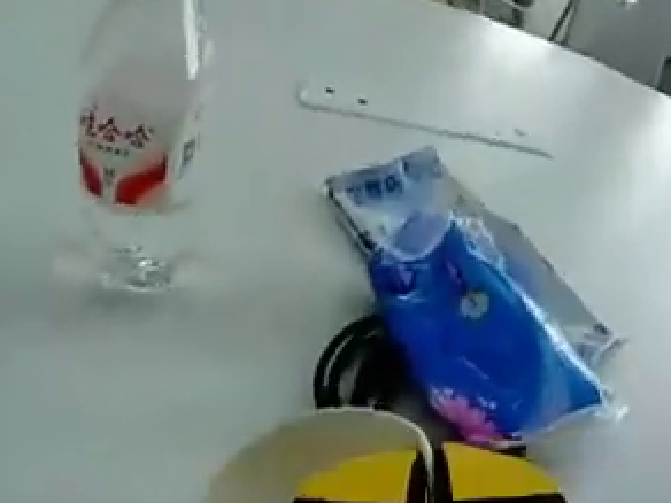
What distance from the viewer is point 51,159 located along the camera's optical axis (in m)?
0.29

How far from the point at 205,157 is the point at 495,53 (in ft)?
2.04

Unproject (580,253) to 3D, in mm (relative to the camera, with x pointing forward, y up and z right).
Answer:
(379, -3, 209)

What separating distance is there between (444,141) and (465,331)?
26.9 cm

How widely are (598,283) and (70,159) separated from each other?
41.3 centimetres

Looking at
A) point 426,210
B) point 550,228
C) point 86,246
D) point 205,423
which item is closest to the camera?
point 205,423

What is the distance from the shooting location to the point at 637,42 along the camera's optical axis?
2.43 meters

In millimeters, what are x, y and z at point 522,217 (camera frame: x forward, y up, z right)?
(395, 30, 160)

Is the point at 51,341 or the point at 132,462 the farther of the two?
the point at 51,341

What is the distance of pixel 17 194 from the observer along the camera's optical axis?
0.26 metres

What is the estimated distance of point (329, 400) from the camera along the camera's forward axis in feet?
0.67

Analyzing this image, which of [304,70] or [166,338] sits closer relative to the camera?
[166,338]

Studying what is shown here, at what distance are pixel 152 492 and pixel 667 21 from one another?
3253 mm

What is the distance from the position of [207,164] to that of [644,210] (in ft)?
1.58

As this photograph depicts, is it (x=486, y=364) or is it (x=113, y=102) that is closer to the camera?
(x=113, y=102)

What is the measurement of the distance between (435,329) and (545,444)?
9.5cm

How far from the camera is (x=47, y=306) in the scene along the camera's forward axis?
21.9 cm

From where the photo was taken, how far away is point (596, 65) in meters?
1.02

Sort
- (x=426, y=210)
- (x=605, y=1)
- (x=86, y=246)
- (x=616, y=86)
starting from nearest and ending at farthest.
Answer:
(x=86, y=246) < (x=426, y=210) < (x=616, y=86) < (x=605, y=1)

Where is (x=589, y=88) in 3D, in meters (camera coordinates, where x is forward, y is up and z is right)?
(0.812, 0.321, 0.484)

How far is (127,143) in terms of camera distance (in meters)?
0.17

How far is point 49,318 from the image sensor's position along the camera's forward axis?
0.21 meters

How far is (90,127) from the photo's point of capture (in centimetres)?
17.0
